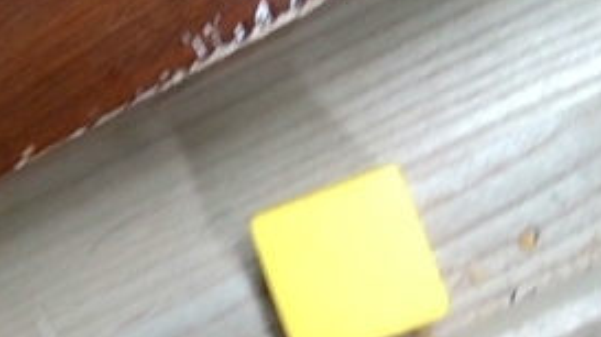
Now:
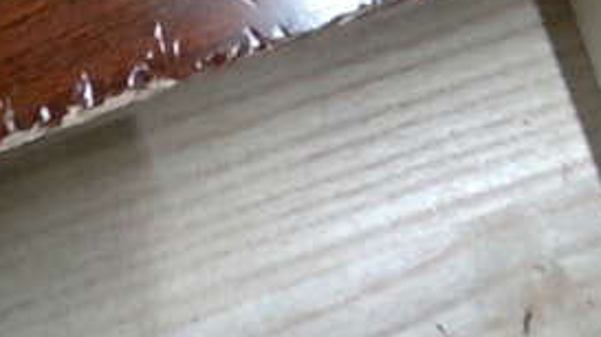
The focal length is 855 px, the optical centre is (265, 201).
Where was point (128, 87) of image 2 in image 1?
[292, 7]
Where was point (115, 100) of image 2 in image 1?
[284, 17]
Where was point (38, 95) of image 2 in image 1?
[232, 21]
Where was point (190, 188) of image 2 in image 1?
[340, 109]
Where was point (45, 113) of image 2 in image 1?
[238, 32]
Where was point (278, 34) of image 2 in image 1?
out of view
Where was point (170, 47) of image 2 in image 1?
out of view
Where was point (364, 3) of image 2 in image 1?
out of view
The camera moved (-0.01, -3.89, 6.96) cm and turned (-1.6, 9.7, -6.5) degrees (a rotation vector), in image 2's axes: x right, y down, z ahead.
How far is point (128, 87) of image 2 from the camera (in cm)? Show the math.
In image 1: (292, 7)
Lens distortion: small
Corrected for the turn = (292, 7) rotated by (1.6, -9.7, 6.5) degrees = (170, -24)
Disparity in y = -24 - 87 = -111 px
Pixels from centre = -24 - 201 = -225 px
Depth = (focal length × move down - pixels from centre × move ahead) / disparity = (855 × (-3.89) - (-225) × 6.96) / (-111) = (-3325.95 - (-1566)) / (-111) = -1759.95 / (-111) = 15.9 cm
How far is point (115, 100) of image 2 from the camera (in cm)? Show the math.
In image 1: (284, 17)
Lens distortion: small
Corrected for the turn = (284, 17) rotated by (1.6, -9.7, 6.5) degrees = (161, -15)
Disparity in y = -15 - 100 = -115 px
Pixels from centre = -15 - 201 = -216 px
Depth = (focal length × move down - pixels from centre × move ahead) / disparity = (855 × (-3.89) - (-216) × 6.96) / (-115) = (-3325.95 - (-1503.36)) / (-115) = -1822.59 / (-115) = 15.8 cm
